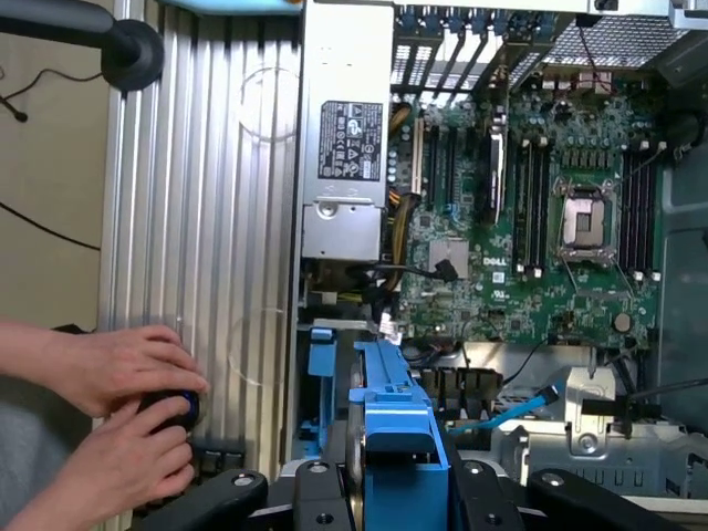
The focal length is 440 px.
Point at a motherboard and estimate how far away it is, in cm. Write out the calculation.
Pixel: (539, 205)
Endpoints: (520, 343), (529, 86)
Span in the image = √((529 - 520)² + (343 - 86)²) = 257 px
True span ≈ 29.9 cm
Distance from the camera = focal length × true span / span in the image = 440 × 29.9 / 257 = 51.2 cm
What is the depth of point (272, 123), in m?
0.53
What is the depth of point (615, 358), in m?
0.49
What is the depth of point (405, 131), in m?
0.50
